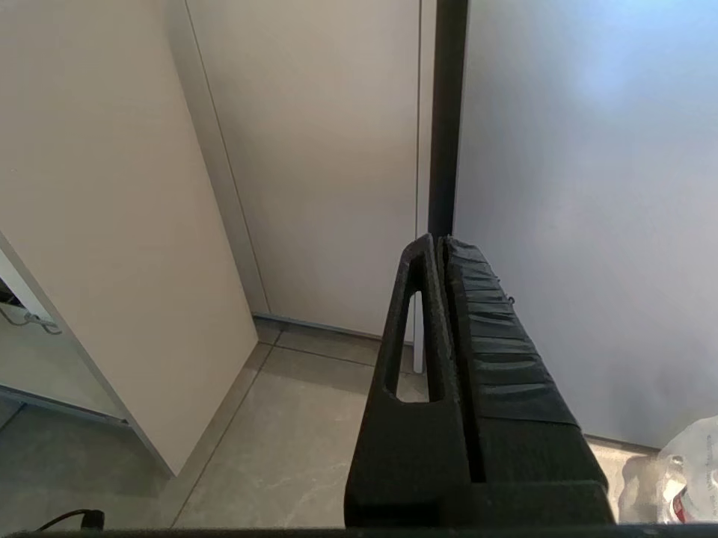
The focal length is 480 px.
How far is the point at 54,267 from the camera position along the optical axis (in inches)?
20.74

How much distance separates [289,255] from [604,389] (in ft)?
1.986

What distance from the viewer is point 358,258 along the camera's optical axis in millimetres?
868

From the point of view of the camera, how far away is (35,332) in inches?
36.56

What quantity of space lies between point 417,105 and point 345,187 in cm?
18.9

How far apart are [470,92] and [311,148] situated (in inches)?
11.41

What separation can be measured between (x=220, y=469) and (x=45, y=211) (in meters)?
0.592

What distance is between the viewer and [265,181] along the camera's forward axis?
2.644ft

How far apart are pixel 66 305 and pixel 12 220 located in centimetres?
11.2

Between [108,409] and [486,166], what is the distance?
709mm

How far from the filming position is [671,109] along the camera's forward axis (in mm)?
451

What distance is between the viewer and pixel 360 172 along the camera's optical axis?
28.86 inches

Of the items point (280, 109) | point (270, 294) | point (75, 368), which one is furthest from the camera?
point (270, 294)

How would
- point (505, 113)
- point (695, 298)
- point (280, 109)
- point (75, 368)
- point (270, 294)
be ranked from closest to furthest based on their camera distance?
point (505, 113), point (695, 298), point (280, 109), point (75, 368), point (270, 294)

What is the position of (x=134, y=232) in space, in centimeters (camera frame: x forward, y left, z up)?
(62.9, 28.2, 4.5)

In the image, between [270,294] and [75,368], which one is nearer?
[75,368]

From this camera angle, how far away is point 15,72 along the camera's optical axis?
0.455 m

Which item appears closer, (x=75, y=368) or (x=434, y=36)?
(x=434, y=36)

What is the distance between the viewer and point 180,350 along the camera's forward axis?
0.761 m

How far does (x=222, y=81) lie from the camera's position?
27.50 inches

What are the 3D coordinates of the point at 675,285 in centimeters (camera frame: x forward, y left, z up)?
(58.8, -40.7, -2.2)

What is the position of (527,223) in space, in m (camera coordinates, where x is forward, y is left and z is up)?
(0.600, -0.213, 0.058)

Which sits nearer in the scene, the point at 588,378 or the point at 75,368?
the point at 588,378
